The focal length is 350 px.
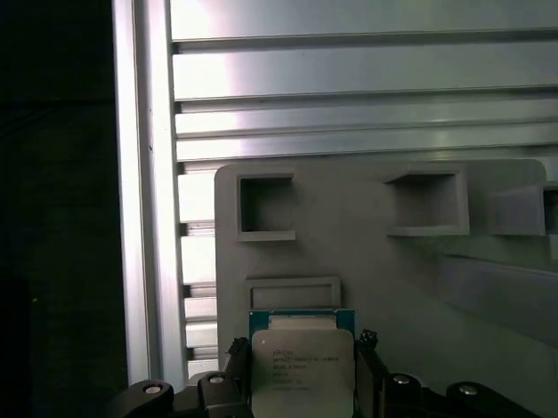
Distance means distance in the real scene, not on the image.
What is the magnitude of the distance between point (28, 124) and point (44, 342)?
650 mm

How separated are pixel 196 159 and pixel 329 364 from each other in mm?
149

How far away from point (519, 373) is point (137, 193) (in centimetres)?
27.3

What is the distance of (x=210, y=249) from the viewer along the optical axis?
0.227 meters

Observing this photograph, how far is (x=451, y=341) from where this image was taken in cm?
22.3

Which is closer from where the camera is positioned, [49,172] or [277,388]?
[277,388]

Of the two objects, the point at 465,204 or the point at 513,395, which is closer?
the point at 465,204

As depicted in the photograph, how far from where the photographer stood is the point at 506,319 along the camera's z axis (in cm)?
16.4

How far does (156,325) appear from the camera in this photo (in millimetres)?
225

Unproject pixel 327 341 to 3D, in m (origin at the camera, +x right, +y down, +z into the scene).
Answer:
(0.020, 0.055, 0.146)

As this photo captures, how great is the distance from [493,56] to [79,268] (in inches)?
44.24

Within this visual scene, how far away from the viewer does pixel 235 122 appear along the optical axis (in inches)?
9.15

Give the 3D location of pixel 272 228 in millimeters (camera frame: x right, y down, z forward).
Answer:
(-4, 12, 224)

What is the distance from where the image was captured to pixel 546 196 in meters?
0.207

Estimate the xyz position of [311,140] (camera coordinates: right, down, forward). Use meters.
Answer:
(0.022, -0.045, 0.233)

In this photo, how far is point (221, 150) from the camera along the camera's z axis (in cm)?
23.1

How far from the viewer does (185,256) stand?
0.227 metres

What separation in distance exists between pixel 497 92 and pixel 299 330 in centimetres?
21.3

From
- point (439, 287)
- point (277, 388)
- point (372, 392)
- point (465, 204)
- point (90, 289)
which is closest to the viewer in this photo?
point (372, 392)

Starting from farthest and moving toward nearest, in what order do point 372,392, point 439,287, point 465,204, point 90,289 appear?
point 90,289 → point 439,287 → point 465,204 → point 372,392

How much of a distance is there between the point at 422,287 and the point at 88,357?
3.626 feet

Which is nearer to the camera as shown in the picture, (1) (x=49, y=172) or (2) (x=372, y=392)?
(2) (x=372, y=392)

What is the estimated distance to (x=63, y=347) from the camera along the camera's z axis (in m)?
1.026
